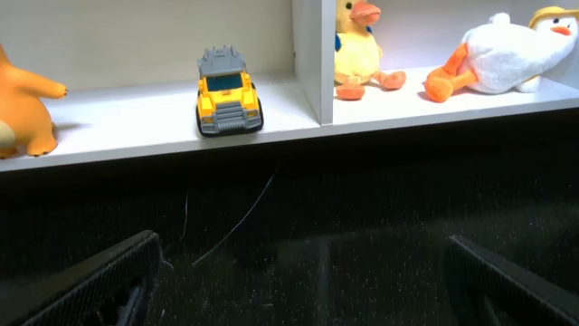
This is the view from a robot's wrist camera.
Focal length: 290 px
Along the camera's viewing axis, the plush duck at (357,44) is 0.345 meters out.
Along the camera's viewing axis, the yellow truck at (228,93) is 0.272 meters out.
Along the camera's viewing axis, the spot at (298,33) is 0.374 meters out.
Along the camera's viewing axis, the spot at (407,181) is 0.374 meters out.
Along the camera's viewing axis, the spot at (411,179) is 0.375 meters out.
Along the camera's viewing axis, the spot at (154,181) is 0.403 meters out.
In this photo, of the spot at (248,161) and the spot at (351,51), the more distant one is the spot at (248,161).
